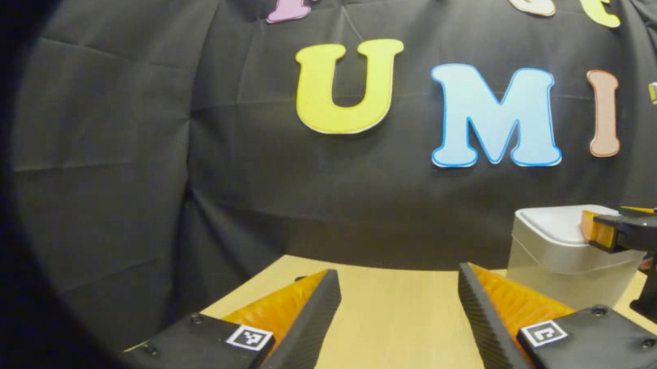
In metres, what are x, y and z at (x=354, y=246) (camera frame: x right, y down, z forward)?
(0.072, 0.216, 0.773)

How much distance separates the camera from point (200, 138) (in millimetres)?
934

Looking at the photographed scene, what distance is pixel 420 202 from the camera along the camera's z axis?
685mm

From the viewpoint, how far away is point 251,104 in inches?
32.90

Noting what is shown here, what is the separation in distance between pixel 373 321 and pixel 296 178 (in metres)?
0.509

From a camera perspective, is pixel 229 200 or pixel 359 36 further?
pixel 229 200

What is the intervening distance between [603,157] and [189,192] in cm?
151.8

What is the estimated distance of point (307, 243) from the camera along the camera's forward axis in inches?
32.61

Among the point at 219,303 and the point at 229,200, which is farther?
the point at 229,200

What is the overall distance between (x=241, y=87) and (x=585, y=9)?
4.457 feet

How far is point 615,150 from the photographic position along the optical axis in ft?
1.393

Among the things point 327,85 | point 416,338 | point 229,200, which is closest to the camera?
point 416,338

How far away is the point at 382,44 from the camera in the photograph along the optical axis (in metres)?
0.658

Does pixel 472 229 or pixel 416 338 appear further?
pixel 472 229

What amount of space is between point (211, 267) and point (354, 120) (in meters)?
0.914

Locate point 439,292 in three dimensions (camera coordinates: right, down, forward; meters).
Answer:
(0.276, 0.343, 0.601)

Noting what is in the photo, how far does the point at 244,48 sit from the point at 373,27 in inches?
19.85

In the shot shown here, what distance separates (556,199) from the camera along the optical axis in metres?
0.535

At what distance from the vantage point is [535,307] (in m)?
0.072

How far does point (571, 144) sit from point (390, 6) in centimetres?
76.8

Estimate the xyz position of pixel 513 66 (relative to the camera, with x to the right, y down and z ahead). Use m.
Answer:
(0.514, -0.384, 0.529)

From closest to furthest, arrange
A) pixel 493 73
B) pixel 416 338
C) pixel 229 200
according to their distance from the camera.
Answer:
pixel 416 338 < pixel 493 73 < pixel 229 200

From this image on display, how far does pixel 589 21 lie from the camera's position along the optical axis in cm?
36.4
